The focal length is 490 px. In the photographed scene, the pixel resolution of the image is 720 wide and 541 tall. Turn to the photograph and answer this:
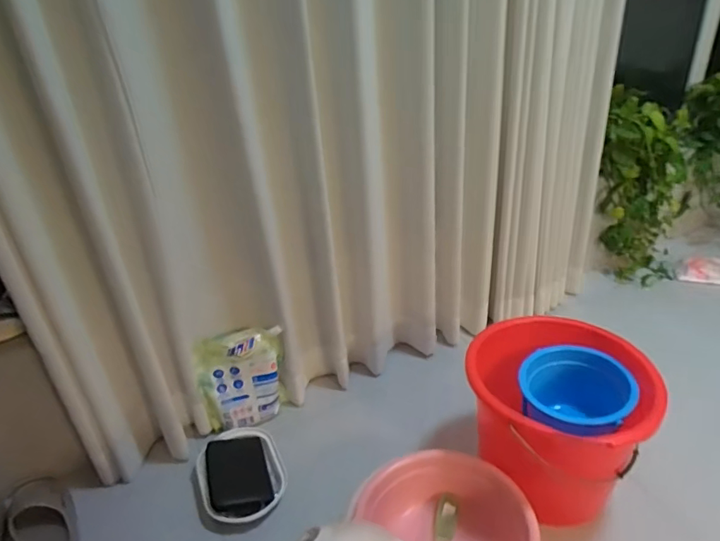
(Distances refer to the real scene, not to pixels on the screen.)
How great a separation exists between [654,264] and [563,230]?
0.569 meters

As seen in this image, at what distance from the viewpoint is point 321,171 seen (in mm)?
1064

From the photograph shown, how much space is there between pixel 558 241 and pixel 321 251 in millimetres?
748

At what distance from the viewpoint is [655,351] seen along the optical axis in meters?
1.765

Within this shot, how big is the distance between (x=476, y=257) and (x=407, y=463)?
2.041 feet

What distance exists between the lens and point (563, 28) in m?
1.179

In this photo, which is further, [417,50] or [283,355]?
[283,355]

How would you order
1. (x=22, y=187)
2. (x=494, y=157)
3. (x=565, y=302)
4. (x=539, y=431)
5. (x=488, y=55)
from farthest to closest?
(x=565, y=302) → (x=494, y=157) → (x=488, y=55) → (x=22, y=187) → (x=539, y=431)

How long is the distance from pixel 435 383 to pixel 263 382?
1.770 ft

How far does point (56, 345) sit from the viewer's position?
41.08 inches

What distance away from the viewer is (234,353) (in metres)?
1.153

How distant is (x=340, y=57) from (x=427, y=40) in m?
0.202

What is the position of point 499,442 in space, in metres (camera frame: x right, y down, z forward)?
(0.262, 0.322, 0.914)

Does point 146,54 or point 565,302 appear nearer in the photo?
point 146,54

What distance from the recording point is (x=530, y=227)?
1.375m

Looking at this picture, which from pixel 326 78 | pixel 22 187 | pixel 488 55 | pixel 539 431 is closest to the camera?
pixel 539 431

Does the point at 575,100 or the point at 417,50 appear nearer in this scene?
the point at 417,50

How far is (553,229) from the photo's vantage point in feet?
4.669

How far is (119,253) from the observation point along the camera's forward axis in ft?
3.242

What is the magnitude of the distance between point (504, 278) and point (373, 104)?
0.646m

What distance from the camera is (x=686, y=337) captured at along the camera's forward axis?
5.706ft

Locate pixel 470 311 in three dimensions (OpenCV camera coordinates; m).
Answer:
(0.326, 0.121, 1.446)

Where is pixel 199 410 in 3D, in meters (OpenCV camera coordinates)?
(-0.389, 0.340, 1.187)
